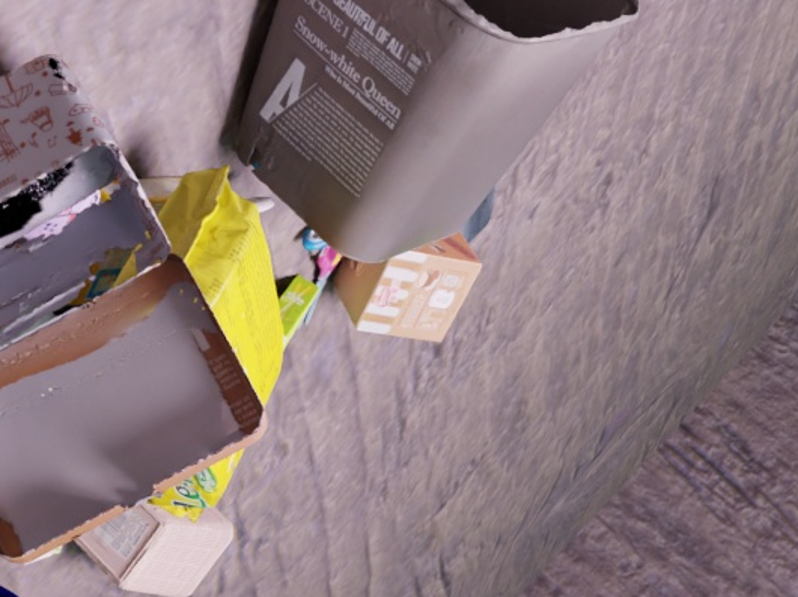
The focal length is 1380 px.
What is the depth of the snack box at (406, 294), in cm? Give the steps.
Edges: (332, 276), (477, 276)
Physical size ≈ 13.4 cm
Size in the image = 477 - 332 = 145 px
Depth = focal length · physical size / size in the image = 1380 · 13.4 / 145 = 127.5 cm
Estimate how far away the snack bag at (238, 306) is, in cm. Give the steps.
Edges: (211, 167), (198, 518)
Physical size ≈ 24.6 cm
Size in the image = √((211 - 198)² + (518 - 167)²) = 351 px
Depth = focal length · physical size / size in the image = 1380 · 24.6 / 351 = 96.7 cm
